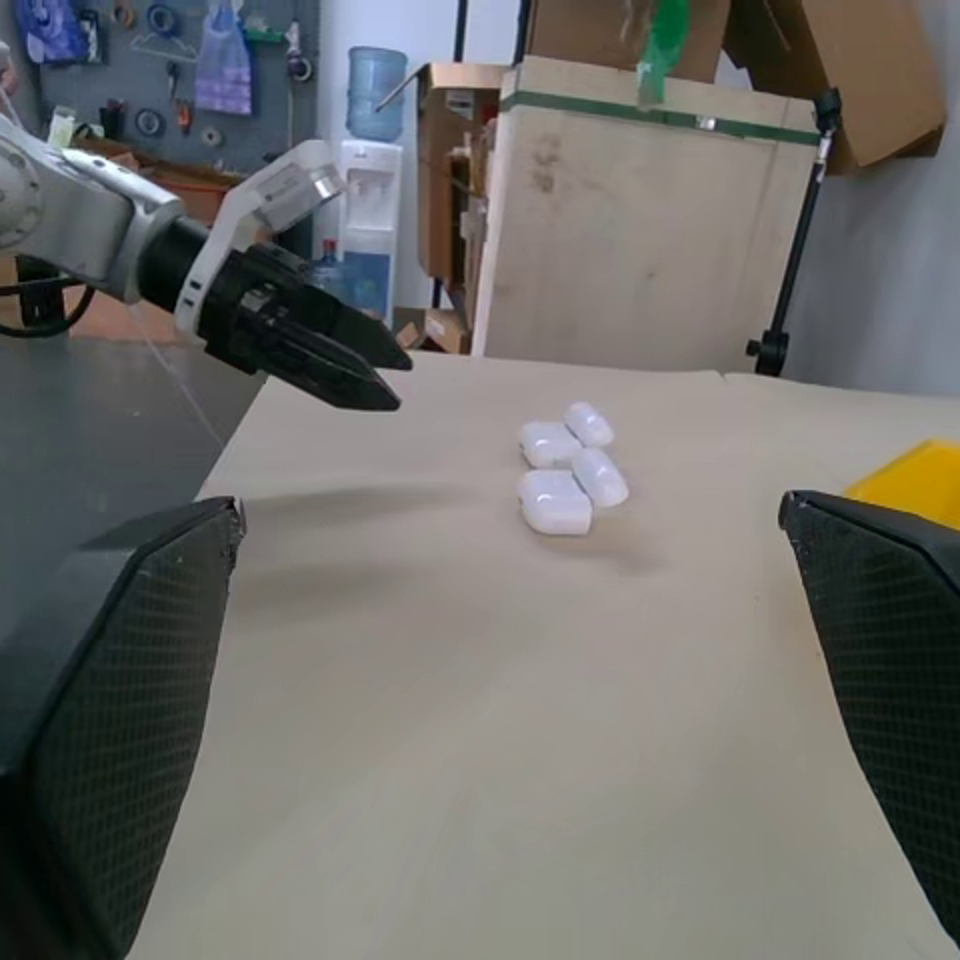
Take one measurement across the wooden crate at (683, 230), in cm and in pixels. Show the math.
Real size ≈ 39.3 cm
Edges: (488, 203), (791, 246)
Size in the image = √((791 - 488)² + (246 - 203)²) = 306 px
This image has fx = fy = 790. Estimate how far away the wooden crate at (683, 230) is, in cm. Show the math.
Distance from the camera = focal length · real size / size in the image = 790 · 39.3 / 306 = 101.5 cm
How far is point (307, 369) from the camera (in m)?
0.370
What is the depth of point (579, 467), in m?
0.461
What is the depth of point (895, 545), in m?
0.078
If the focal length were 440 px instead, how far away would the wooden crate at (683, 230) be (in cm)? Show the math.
Distance from the camera = focal length · real size / size in the image = 440 · 39.3 / 306 = 56.5 cm
